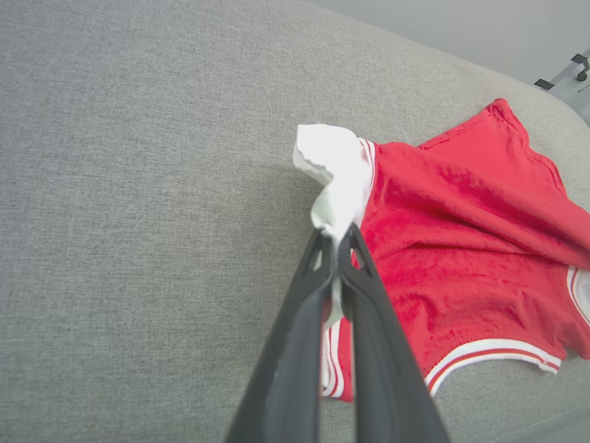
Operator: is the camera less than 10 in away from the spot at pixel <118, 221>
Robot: Yes
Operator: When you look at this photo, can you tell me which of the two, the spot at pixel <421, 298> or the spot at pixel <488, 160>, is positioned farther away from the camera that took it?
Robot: The spot at pixel <488, 160>
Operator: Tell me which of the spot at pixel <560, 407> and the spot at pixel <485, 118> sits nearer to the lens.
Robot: The spot at pixel <560, 407>
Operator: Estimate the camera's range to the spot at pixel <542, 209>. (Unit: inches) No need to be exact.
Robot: 10 in
